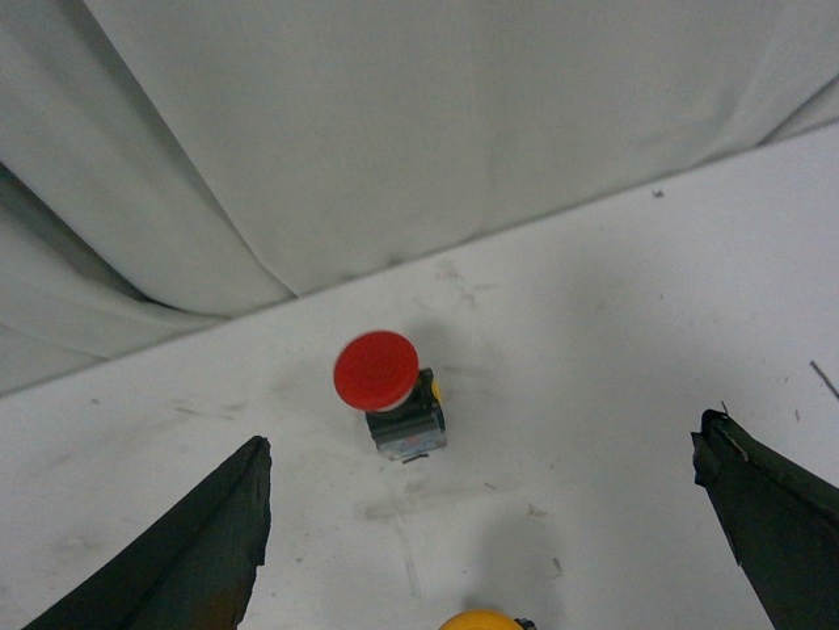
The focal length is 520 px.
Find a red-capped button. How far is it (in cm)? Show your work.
Position in the image: (376, 368)
Opposite edges: (334, 370), (417, 370)
Size in the image = 417 - 334 = 83 px
Actual size ≈ 3.7 cm
Distance = focal length × actual size / size in the image = 520 × 3.7 / 83 = 23.2 cm
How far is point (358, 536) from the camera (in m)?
0.265
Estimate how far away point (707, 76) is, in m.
0.265
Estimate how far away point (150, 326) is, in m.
0.330
